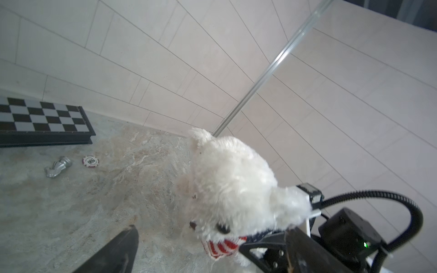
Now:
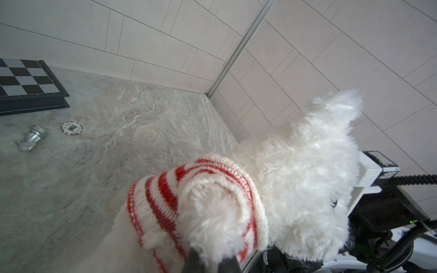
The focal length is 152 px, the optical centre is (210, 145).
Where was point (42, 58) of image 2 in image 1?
[81, 104]
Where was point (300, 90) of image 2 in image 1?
[286, 148]
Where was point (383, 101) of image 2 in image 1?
[352, 164]
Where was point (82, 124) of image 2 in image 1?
[99, 159]
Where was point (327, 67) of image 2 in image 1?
[306, 133]
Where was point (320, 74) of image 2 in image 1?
[301, 137]
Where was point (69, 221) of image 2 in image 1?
[72, 247]
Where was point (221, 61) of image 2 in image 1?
[221, 118]
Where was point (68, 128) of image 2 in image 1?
[88, 161]
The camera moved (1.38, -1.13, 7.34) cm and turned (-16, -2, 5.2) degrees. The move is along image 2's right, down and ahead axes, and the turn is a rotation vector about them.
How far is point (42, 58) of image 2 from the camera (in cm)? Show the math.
Match in image 1: (81, 104)
Lens distortion: small, but non-square pixels can throw off triangulation
Depth by eye: about 43.9 cm
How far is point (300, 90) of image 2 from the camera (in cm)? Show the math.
Match in image 1: (286, 148)
Lens distortion: small
Corrected for the turn = (286, 148) rotated by (16, 2, -5.2) degrees = (294, 97)
Parallax in y = 97 - 90 = 7 px, too small to triangulate
Depth by eye: about 64.9 cm
